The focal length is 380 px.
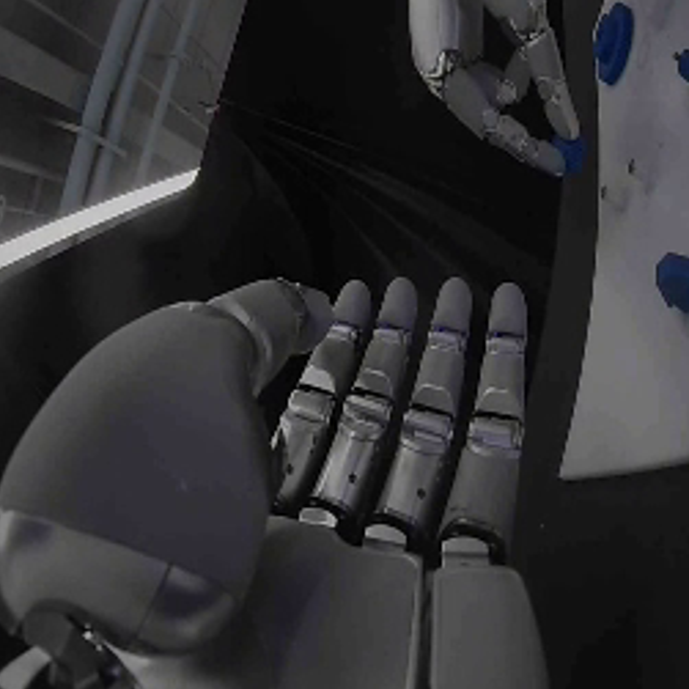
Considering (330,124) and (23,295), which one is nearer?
(23,295)

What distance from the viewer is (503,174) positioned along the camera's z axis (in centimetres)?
103.3

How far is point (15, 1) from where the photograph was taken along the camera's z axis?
43.06 inches

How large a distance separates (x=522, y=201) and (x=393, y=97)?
18.73 inches

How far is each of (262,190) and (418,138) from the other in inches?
20.04

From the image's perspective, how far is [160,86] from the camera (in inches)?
91.33

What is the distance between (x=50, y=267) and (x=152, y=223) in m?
0.384

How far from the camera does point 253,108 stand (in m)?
1.235

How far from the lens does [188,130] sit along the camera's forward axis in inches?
111.91

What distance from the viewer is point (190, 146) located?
2945mm

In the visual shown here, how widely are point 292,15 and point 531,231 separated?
1.044 meters

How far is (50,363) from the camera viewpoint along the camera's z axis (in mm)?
603

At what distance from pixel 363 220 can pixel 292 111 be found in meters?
0.485

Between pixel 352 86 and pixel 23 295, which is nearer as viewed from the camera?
pixel 23 295

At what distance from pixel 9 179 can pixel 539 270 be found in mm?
2701

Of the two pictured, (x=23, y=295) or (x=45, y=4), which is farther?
(x=45, y=4)

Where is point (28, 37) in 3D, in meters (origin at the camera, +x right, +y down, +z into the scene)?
(-1.713, -1.445, 1.274)

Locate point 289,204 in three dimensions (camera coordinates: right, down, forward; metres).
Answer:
(-0.150, -0.325, 1.038)

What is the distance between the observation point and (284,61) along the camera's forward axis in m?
1.214

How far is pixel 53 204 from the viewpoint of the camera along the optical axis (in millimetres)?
1840

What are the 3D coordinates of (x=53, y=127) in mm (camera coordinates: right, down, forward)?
(-1789, -1121, 1673)
